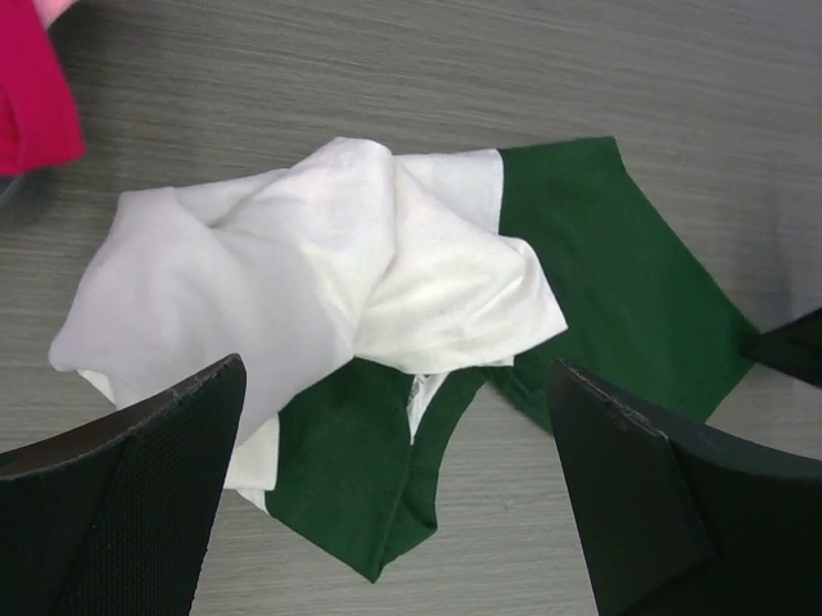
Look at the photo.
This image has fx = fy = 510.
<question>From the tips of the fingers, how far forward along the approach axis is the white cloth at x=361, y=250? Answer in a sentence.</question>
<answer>The white cloth lies ahead of the gripper tips, along the gripper axis, by 12.3 cm.</answer>
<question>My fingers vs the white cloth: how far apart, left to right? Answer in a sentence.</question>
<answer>The arm's lateral step to align the jaws with the white cloth is 2.4 cm to the left.</answer>
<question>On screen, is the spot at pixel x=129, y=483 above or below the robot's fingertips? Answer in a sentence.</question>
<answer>In the photo, the spot at pixel x=129, y=483 is below the robot's fingertips.</answer>
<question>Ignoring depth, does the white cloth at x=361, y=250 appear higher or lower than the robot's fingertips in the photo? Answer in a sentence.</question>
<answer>In the photo, the white cloth at x=361, y=250 appears higher than the robot's fingertips.</answer>
